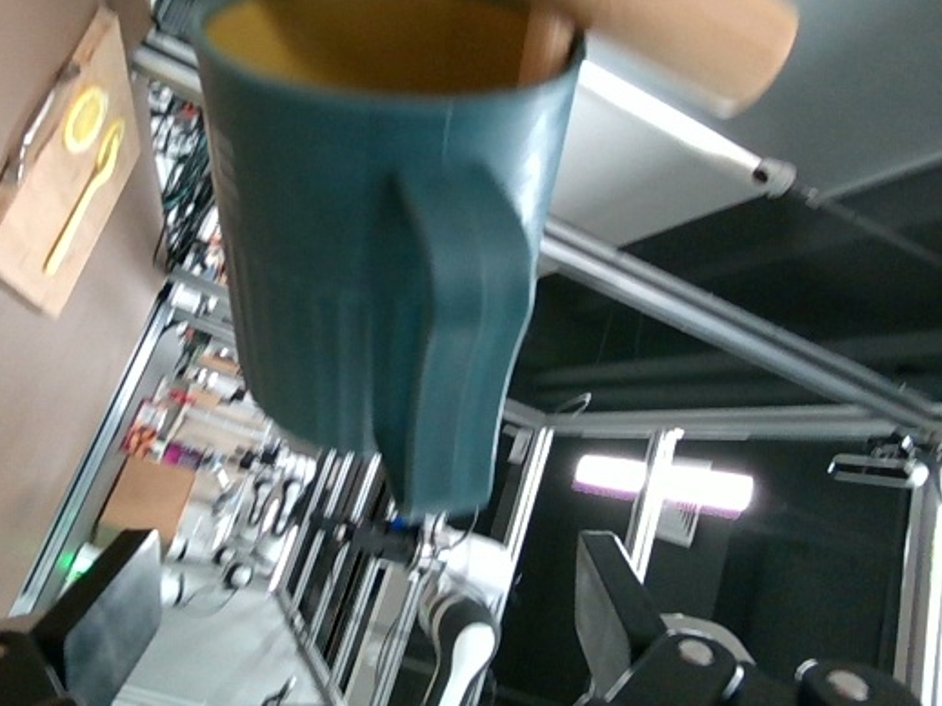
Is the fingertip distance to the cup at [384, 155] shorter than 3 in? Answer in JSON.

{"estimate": false}

